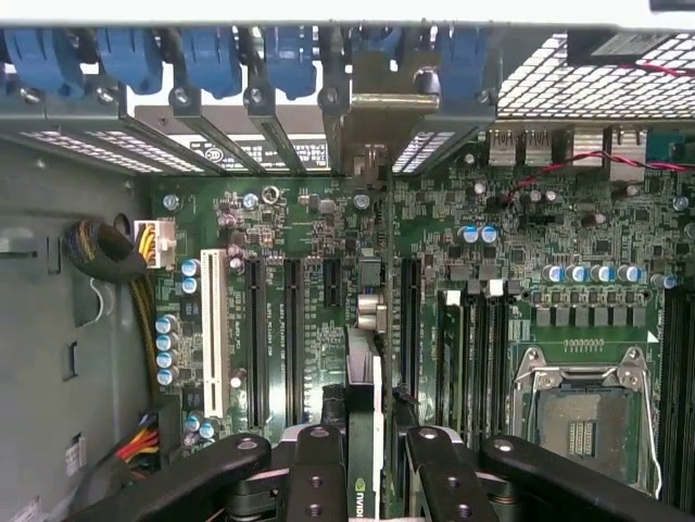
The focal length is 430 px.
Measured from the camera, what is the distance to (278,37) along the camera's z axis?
9.9 cm

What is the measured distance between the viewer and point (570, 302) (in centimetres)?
22.8

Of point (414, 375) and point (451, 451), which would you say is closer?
point (451, 451)

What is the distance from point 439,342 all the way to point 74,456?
0.174m

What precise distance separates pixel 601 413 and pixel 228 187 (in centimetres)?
23.5

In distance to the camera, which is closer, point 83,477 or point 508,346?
point 83,477

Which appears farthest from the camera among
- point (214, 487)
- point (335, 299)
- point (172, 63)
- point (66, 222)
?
point (335, 299)

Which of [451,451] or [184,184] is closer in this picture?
[451,451]

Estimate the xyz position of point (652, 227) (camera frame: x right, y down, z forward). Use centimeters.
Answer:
(16.4, -2.0, 22.7)

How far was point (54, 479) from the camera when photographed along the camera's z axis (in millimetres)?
161

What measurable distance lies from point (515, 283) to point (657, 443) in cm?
12.8

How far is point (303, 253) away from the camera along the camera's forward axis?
22.7cm

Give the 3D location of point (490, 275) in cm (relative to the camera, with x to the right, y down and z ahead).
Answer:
(7.6, 0.5, 22.5)

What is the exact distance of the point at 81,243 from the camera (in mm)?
162

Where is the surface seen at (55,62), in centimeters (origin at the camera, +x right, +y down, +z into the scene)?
(-7.0, -4.9, 10.2)

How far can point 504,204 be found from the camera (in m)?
0.222

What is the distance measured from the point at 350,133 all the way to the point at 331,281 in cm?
9.8

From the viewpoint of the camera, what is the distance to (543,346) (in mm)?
230

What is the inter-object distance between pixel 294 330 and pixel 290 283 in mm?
26

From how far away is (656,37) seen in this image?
84 mm

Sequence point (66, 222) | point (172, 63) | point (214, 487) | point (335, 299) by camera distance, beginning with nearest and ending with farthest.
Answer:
1. point (214, 487)
2. point (172, 63)
3. point (66, 222)
4. point (335, 299)

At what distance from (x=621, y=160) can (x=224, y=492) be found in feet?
0.559

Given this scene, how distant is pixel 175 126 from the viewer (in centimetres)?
13.4
